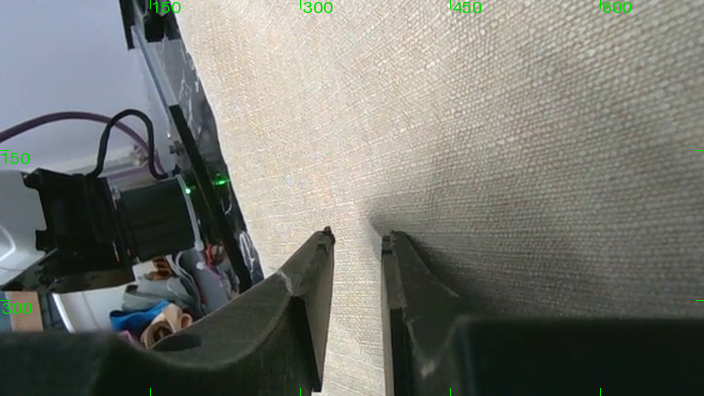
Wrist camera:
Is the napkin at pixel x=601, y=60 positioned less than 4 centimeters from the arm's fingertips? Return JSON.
{"value": false}
